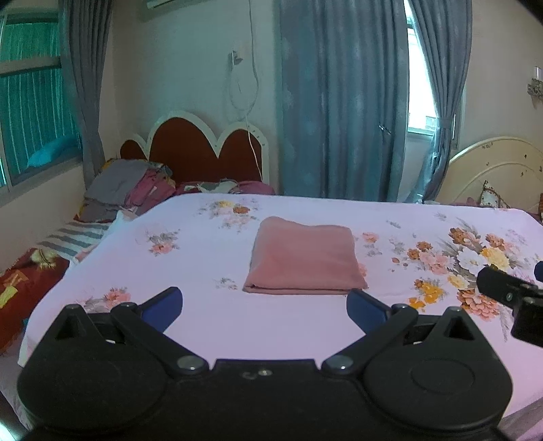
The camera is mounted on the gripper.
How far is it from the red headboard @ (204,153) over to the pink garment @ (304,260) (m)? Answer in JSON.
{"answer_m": 1.53}

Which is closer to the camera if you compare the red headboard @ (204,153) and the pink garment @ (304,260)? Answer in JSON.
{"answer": "pink garment"}

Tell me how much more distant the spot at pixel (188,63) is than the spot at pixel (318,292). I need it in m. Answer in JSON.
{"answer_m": 1.06}

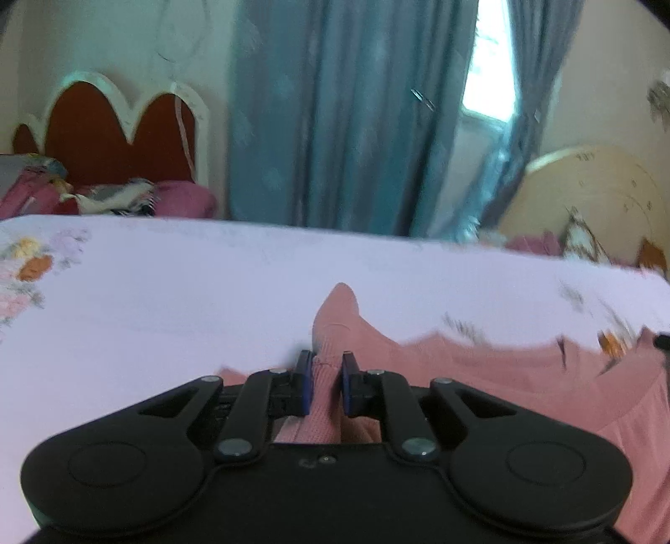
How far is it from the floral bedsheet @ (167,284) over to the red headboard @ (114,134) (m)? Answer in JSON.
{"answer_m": 1.26}

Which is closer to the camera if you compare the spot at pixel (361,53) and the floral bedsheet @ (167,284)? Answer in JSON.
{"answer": "floral bedsheet @ (167,284)"}

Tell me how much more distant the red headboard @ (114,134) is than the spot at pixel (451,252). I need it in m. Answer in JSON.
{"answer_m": 0.60}

